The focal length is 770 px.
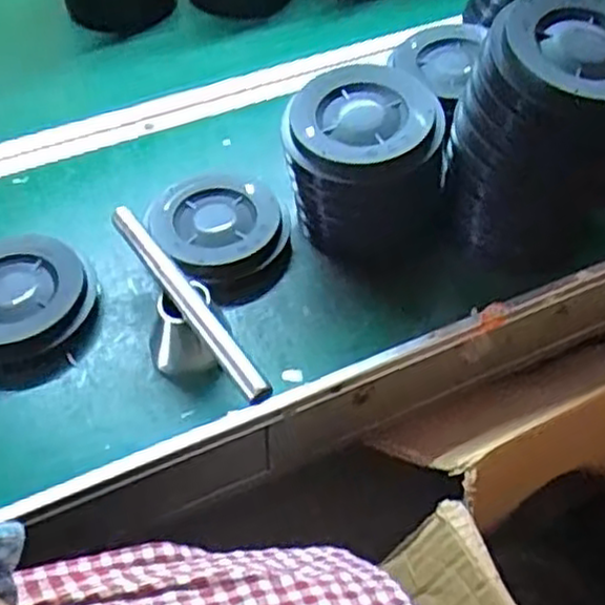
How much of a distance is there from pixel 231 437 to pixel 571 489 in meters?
0.357

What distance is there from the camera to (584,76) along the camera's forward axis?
49.4 cm

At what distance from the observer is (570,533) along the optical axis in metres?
0.719

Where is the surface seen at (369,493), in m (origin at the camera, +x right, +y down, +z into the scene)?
(0.075, 0.212, 0.876)

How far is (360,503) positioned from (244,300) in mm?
362

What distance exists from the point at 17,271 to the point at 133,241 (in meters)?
0.103

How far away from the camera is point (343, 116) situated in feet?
1.929

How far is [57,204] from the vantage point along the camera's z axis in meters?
0.685

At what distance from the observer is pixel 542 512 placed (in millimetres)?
722

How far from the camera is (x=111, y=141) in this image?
0.755 m

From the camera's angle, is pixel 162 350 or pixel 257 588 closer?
pixel 257 588

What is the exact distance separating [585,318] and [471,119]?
0.284 metres

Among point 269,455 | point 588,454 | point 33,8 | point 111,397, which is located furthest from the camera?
point 33,8

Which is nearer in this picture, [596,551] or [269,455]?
[269,455]

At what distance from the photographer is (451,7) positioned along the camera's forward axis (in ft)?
3.013

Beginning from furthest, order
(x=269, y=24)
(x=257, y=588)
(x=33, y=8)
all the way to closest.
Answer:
(x=33, y=8), (x=269, y=24), (x=257, y=588)

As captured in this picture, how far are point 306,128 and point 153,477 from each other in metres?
0.280

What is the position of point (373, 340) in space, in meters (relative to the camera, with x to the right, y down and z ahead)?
(0.055, 0.029, 0.598)

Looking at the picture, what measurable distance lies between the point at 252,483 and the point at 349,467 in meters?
0.206

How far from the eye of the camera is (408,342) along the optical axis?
593 millimetres

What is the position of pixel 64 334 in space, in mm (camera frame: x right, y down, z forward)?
(-178, 24, 577)

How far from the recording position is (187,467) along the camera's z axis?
56.5cm

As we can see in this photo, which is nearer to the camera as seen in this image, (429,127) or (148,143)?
(429,127)
